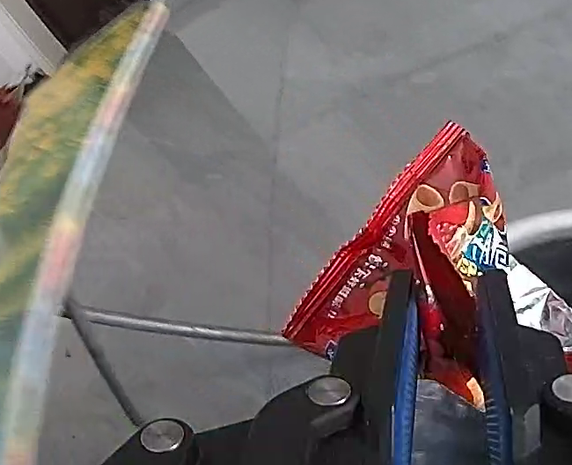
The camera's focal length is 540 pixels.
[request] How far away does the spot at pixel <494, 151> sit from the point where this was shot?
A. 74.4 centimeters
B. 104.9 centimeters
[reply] A.
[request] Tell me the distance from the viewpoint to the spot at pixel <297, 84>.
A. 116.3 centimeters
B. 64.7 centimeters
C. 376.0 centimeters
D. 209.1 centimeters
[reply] A.
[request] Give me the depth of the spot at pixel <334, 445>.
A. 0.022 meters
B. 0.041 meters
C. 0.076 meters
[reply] C.
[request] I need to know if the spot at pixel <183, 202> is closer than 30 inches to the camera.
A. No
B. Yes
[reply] A.
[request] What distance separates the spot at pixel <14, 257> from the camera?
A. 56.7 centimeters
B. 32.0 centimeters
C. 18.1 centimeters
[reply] B.
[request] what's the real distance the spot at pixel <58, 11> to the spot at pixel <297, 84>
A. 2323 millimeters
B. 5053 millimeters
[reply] A.
